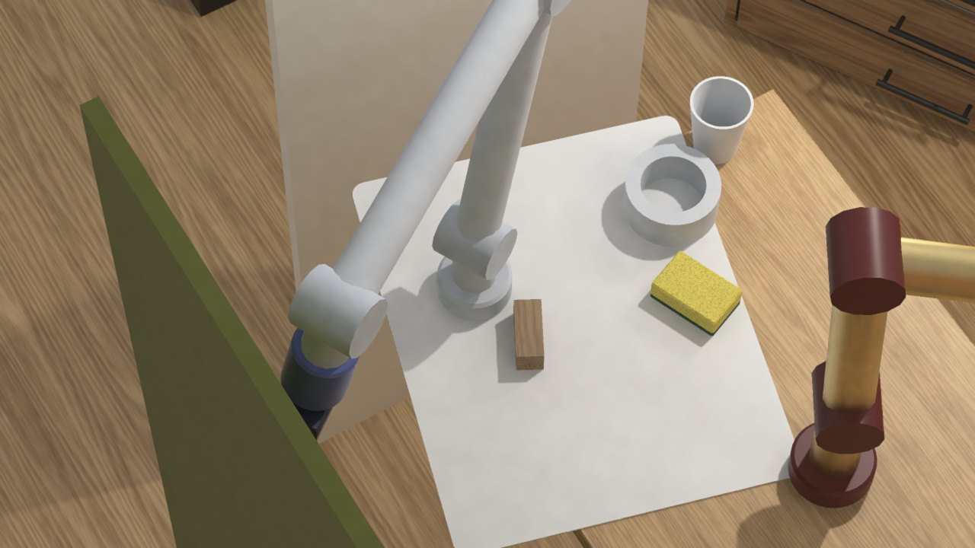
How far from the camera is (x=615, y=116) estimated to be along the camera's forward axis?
367.6 cm

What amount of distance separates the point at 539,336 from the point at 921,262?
22.50 inches

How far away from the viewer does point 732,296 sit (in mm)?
3037

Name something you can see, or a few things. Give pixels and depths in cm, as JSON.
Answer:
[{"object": "block", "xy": [529, 334], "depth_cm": 300.8}]

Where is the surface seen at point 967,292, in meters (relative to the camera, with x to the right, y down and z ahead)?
(0.464, 0.018, 2.601)

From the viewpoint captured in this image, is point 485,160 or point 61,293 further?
point 61,293

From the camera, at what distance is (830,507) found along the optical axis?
115.43 inches

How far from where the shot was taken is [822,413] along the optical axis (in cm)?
280.1

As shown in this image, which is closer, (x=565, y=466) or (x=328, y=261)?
(x=565, y=466)

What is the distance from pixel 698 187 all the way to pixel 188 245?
0.882m

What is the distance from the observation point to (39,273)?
13.512 ft

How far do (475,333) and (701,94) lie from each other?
389mm

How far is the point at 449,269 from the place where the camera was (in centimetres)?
304.6

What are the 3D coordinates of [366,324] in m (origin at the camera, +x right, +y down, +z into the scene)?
(-0.114, 0.048, 2.542)

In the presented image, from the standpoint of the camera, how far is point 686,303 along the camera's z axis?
3032mm

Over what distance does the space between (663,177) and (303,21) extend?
457mm

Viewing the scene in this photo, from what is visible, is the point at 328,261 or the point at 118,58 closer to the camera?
the point at 328,261

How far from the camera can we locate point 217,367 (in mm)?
2481
